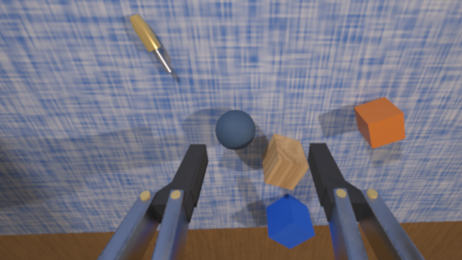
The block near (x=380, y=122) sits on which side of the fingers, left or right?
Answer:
Right
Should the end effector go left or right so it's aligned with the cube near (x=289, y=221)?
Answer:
Right
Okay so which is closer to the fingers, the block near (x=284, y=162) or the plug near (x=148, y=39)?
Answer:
The block
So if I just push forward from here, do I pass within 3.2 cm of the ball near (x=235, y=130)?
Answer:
Yep
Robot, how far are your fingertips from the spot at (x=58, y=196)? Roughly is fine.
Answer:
22 cm
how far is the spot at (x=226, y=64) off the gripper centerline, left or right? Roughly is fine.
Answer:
2 cm left
